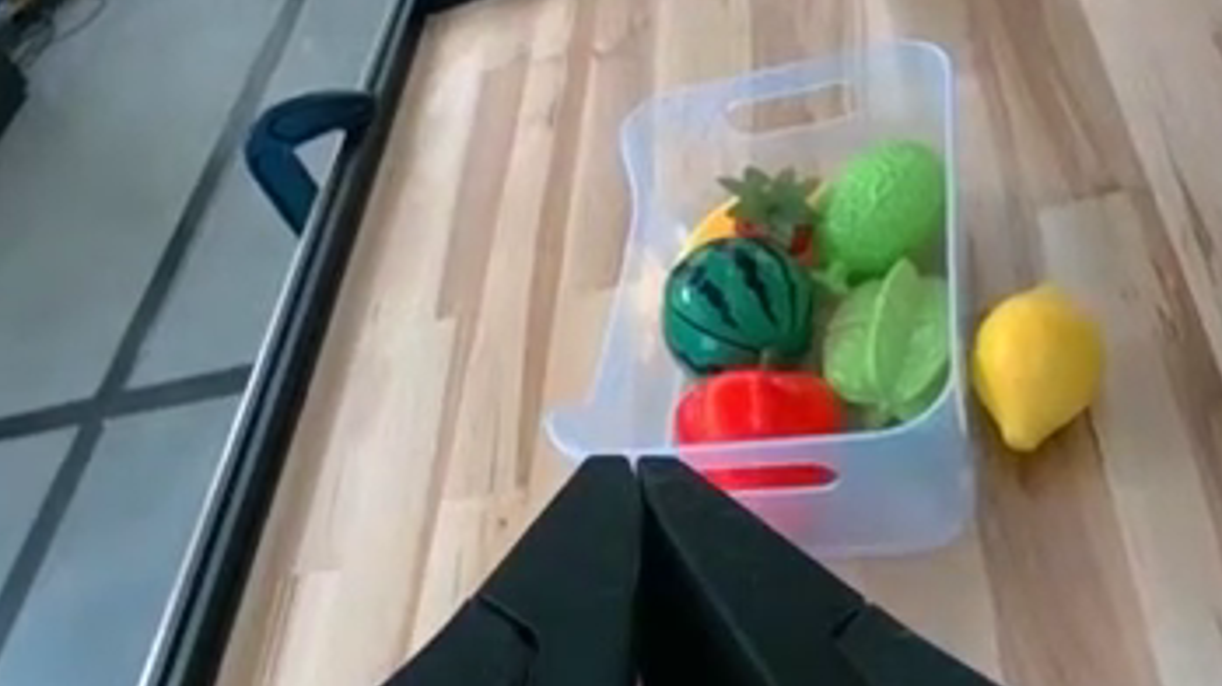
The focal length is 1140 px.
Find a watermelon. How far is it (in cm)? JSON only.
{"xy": [737, 288], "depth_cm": 43.7}
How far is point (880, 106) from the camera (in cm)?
55.3
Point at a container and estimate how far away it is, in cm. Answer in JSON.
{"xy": [793, 117], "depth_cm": 57.8}
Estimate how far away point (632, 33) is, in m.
0.690
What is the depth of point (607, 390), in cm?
50.1
